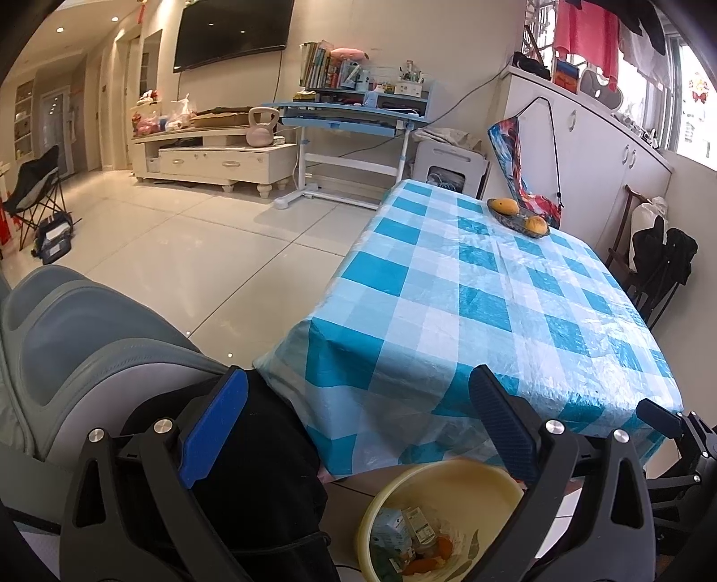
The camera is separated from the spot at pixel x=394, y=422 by 21.8 centimetres.
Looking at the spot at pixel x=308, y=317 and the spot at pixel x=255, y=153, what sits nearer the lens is the spot at pixel x=308, y=317.
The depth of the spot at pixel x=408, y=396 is 19.5 centimetres.
